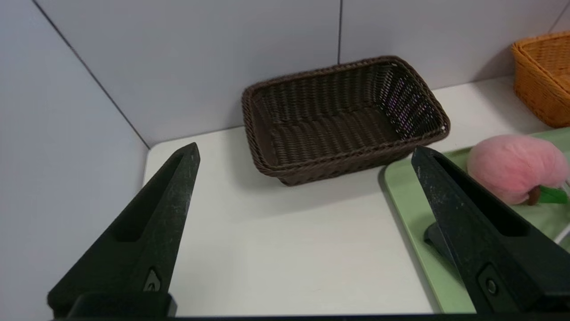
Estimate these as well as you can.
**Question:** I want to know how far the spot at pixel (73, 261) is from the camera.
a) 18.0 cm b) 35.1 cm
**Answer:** b)

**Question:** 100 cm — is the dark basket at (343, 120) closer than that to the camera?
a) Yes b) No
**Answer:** a)

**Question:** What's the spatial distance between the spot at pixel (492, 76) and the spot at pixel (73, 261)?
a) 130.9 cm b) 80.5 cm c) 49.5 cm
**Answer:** b)

